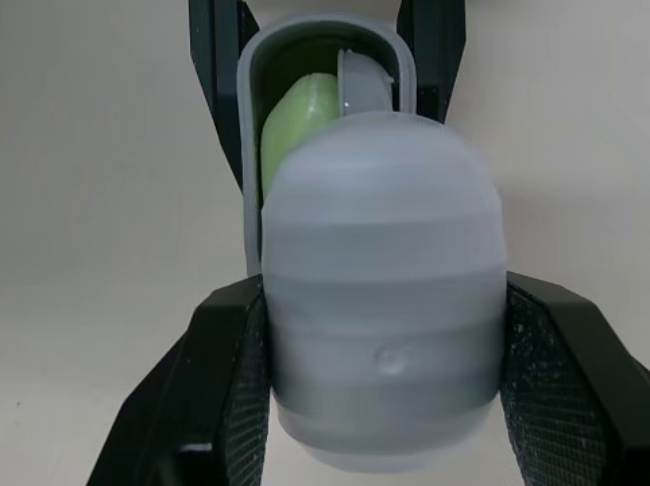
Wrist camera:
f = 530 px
<question>Would you say the spot at <518, 413> is behind the spot at <260, 94>, depth-wise, from the camera's view? True or false?</question>
<answer>False.</answer>
<question>how far the translucent lid located at <383, 234> from the spot at <352, 290>
Answer in m.</question>
<answer>0.01</answer>
<question>Depth reading at the translucent lid located at <383, 234>? Answer in m.</question>
<answer>0.08</answer>
<question>At what distance from the camera does the spot at <352, 290> appear? Answer in m.</question>
<answer>0.08</answer>
<question>Under 0.18 m from the camera, the spot at <278, 326>? True or false?</question>
<answer>True.</answer>
<question>Tell me if the spot at <250, 181> is farther away than the spot at <440, 430>. True or false?</question>
<answer>True.</answer>
<question>camera to the spot at <428, 135> distance pls
Answer in m.</question>
<answer>0.09</answer>
